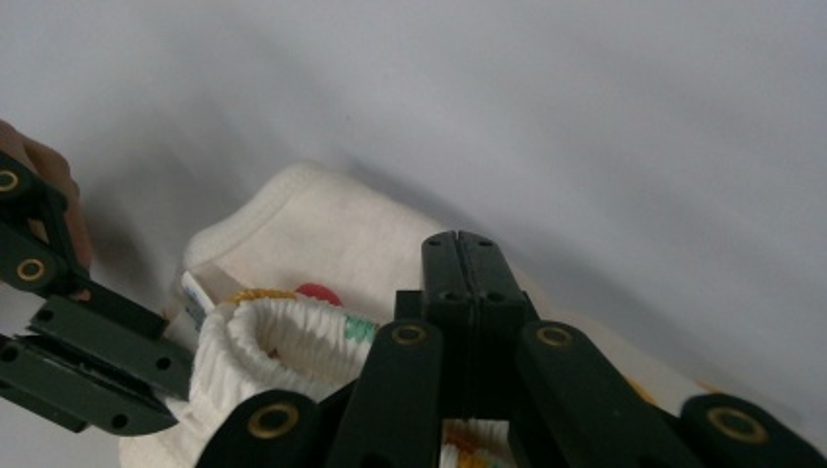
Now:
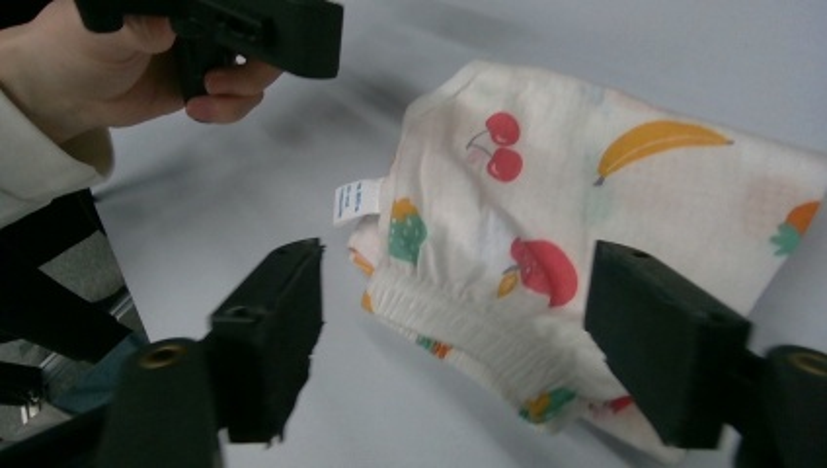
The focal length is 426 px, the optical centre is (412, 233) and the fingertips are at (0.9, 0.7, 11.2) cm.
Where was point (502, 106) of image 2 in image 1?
[318, 272]
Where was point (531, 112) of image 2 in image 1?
[361, 284]
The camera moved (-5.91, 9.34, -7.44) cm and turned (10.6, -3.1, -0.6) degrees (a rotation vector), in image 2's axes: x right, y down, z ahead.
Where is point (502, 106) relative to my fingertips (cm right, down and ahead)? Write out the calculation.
Same point in image 1: (318, 272)
Lens distortion: small
Corrected for the turn = (318, 272) rotated by (-10.6, 3.1, 0.6) degrees = (338, 352)
Parallax in y = 352 - 106 = 246 px
Pixels from centre = 352 - 233 = 119 px
Depth = (focal length × move down - pixels from centre × move ahead) / parallax = (426 × 9.34 - 119 × (-7.44)) / 246 = (3978.84 - (-885.36)) / 246 = 4864.2 / 246 = 19.8 cm
Right of the camera = (x - centre x) × depth / focal length = (502 - 412) × 19.8 / 426 = 4.2 cm
Down from the camera = (y - centre y) × depth / focal length = (106 - 233) × 19.8 / 426 = -5.9 cm
From the fingertips = (right, down, depth) - fingertips = (4.2, -5.9, 19.8) - (0.9, 0.7, 11.2) = (3.3, -6.6, 8.6) cm
Would closing now pinch that exact spot? no
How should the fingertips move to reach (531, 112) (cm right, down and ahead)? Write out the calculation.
Same point in image 1: (361, 284)
Lens distortion: small
Corrected for the turn = (361, 284) rotated by (-10.6, 3.1, 0.6) degrees = (382, 366)
Parallax in y = 366 - 112 = 254 px
Pixels from centre = 366 - 233 = 133 px
Depth = (focal length × move down - pixels from centre × move ahead) / parallax = (426 × 9.34 - 133 × (-7.44)) / 254 = (3978.84 - (-989.52)) / 254 = 4968.36 / 254 = 19.6 cm
Right of the camera = (x - centre x) × depth / focal length = (531 - 412) × 19.6 / 426 = 5.5 cm
Down from the camera = (y - centre y) × depth / focal length = (112 - 233) × 19.6 / 426 = -5.6 cm
From the fingertips = (right, down, depth) - fingertips = (5.5, -5.6, 19.6) - (0.9, 0.7, 11.2) = (4.6, -6.3, 8.4) cm
Would closing now pinch that exact spot? no
